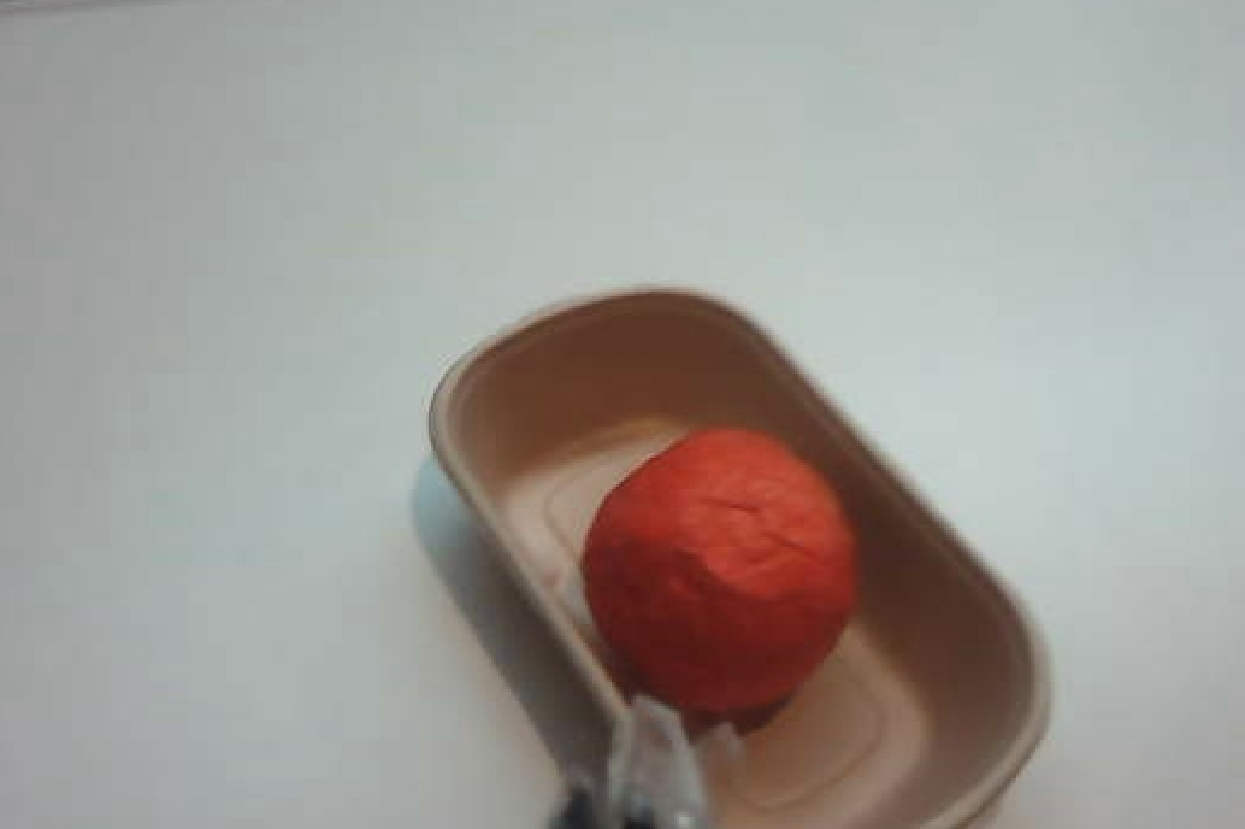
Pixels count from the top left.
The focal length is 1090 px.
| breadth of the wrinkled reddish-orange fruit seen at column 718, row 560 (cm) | 7.0 |
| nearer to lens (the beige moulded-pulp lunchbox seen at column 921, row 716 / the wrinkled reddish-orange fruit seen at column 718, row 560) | wrinkled reddish-orange fruit |
